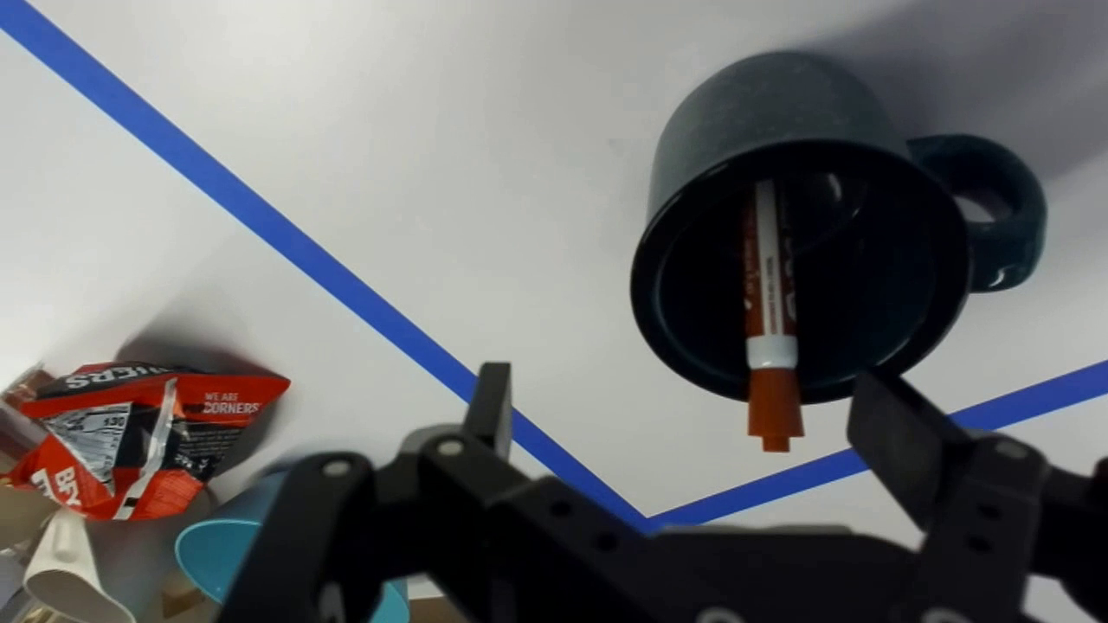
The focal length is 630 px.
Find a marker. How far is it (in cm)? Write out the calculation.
Pixel: (770, 321)
Opposite edges: (744, 317), (793, 316)
Size in the image = √((793 - 744)² + (317 - 316)²) = 49 px
Actual size ≈ 1.7 cm
Depth = focal length · actual size / size in the image = 630 · 1.7 / 49 = 21.9 cm
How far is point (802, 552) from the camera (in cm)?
9.2
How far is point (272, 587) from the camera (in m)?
0.083
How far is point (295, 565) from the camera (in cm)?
8.6
